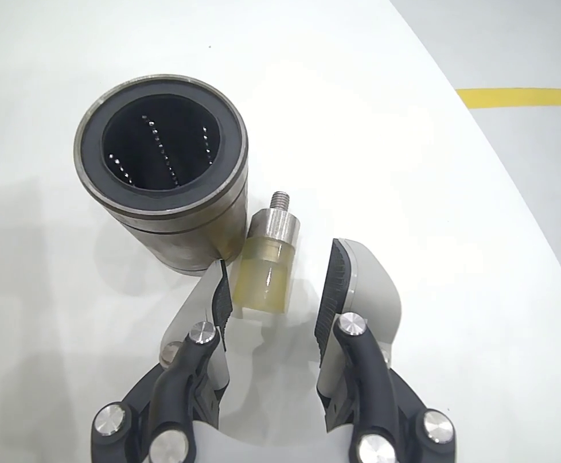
How far away from the viewer does pixel (491, 67) sit?

4.1 ft

Checking: how far is pixel (502, 26) from my camera right now?

4.4 ft

What's the range from the camera to pixel (516, 102)?

4.0 ft

What's the camera's distance to pixel (522, 150)?

3.7 ft

Need depth of pixel (506, 79) from the camera.

4.1 ft

Camera distance of pixel (517, 148)?

3.7 ft

Estimate the camera's range to pixel (486, 77).

4.0 ft

What distance separates pixel (517, 148) from pixel (502, 26)?

2.4 ft

